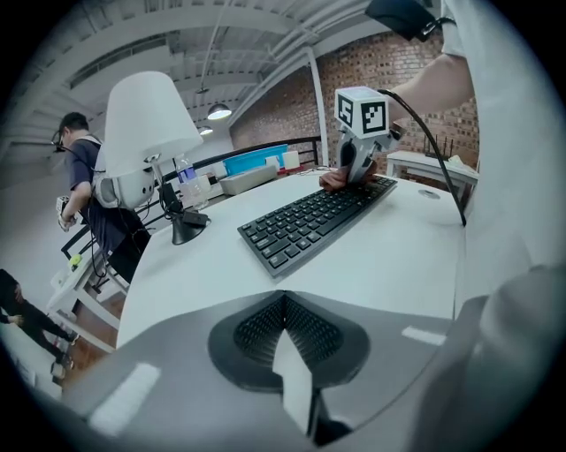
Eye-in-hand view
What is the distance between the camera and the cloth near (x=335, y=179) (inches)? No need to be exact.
11 inches
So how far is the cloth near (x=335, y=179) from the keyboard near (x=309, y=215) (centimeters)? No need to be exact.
13 centimeters
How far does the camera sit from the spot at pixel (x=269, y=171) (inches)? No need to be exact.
23 inches
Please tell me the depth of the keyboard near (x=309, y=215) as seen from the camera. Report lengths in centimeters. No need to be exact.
23 centimeters
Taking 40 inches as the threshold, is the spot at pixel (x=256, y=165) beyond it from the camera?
nope
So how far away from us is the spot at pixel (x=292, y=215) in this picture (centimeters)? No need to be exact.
24 centimeters
